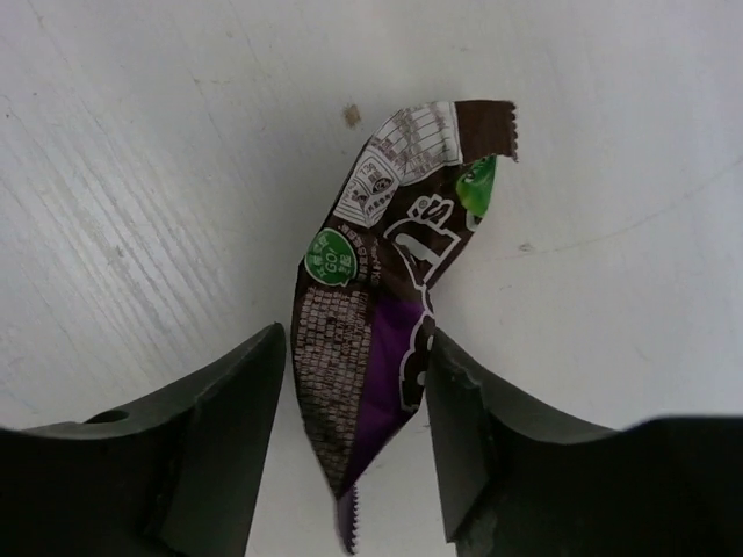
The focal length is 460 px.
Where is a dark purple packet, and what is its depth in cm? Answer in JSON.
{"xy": [411, 203], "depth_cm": 11.4}
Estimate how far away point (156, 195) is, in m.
0.133
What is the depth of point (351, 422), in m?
0.113
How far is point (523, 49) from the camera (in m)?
0.139
